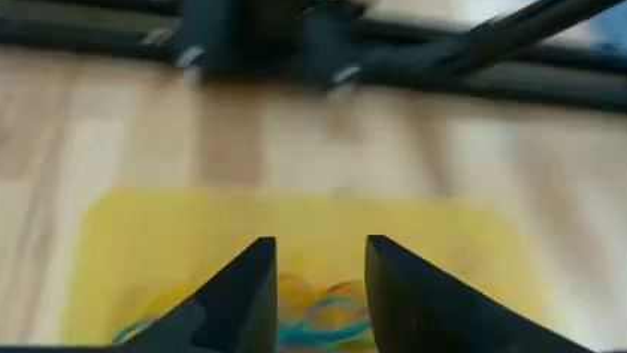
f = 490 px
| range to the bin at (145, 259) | 0.24 meters |
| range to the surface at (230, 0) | 0.33 meters |
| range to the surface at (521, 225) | 0.33 meters |
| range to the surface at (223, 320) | 0.07 meters |
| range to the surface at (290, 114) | 0.34 meters |
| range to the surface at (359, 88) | 0.37 meters |
